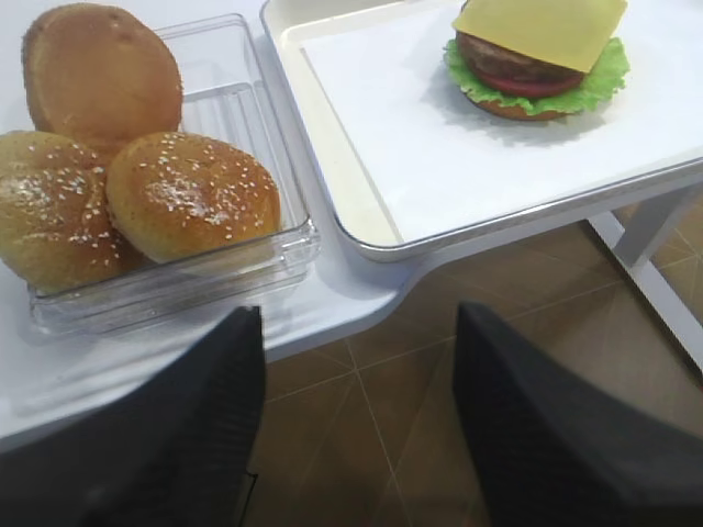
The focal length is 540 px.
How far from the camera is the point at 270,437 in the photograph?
102.5 cm

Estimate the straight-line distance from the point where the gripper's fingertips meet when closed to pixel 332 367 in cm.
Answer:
100.3

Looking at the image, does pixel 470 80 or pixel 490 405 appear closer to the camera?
pixel 490 405

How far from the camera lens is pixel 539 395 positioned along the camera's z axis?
7.8 centimetres

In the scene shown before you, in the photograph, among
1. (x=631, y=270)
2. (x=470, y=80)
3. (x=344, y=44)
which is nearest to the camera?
(x=470, y=80)

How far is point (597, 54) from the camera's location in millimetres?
328

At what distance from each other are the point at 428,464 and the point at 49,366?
841mm

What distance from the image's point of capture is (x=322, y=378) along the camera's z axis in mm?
1083

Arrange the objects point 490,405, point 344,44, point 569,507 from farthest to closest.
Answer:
point 344,44 → point 490,405 → point 569,507

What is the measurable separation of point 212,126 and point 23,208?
15.7 centimetres

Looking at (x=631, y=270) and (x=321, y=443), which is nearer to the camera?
(x=321, y=443)

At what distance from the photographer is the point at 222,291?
0.941 feet

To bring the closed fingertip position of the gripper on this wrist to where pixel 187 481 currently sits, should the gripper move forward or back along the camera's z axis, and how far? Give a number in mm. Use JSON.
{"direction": "back", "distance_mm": 49}

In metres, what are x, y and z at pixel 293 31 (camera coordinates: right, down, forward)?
(-0.047, -0.163, 0.426)

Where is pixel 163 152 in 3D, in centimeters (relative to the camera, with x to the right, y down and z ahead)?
(-9.7, -4.4, 27.6)

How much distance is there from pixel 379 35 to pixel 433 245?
20.9 centimetres

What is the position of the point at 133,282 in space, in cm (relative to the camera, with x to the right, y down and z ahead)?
(-10.1, 2.0, 24.9)

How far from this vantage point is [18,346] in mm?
287

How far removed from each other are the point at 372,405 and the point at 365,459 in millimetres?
99

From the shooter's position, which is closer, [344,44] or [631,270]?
[344,44]

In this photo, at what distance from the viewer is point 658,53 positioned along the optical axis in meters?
0.393

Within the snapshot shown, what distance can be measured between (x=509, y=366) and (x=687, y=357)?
1189 millimetres

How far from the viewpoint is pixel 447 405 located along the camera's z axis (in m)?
1.042

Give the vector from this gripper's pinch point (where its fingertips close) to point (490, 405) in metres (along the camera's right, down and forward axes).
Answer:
(0.023, 0.002, -0.026)

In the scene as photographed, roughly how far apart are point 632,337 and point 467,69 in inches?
37.04

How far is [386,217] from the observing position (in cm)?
32.1

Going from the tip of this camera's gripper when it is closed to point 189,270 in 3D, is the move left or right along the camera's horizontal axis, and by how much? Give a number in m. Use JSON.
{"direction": "left", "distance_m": 0.079}
